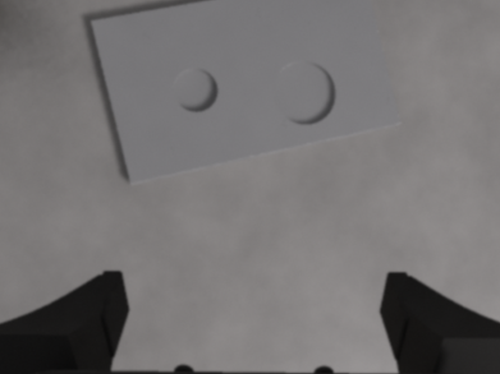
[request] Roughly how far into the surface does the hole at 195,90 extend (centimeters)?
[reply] Approximately 0.6 centimeters.
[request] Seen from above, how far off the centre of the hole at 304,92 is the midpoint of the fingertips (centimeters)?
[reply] Approximately 14.9 centimeters.
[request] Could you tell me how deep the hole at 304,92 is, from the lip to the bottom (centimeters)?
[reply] Approximately 0.5 centimeters.
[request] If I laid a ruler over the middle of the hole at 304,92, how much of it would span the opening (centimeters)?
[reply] Approximately 5.0 centimeters.
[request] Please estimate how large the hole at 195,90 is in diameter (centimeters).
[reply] Approximately 3.4 centimeters.
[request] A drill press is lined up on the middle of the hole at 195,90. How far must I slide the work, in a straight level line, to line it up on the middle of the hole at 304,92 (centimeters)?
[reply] Approximately 8.4 centimeters.
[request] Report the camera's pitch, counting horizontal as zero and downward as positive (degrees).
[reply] Approximately 79°.
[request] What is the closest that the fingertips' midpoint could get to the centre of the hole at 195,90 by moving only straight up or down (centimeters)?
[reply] Approximately 13.1 centimeters.
